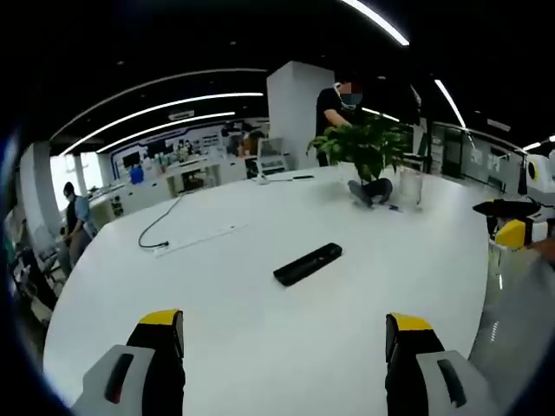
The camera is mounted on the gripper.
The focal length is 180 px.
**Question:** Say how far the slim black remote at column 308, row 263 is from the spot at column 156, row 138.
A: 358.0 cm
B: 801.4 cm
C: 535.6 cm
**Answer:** C

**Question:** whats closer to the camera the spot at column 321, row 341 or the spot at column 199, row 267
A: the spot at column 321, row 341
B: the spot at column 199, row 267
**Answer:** A

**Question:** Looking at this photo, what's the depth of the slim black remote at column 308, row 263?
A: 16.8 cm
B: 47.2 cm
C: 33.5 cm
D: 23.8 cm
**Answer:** C

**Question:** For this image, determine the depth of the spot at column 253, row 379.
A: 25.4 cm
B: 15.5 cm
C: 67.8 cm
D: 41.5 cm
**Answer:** B

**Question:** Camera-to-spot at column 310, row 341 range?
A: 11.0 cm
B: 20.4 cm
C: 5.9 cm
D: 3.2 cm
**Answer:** B

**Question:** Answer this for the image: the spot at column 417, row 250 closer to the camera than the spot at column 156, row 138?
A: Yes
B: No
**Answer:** A

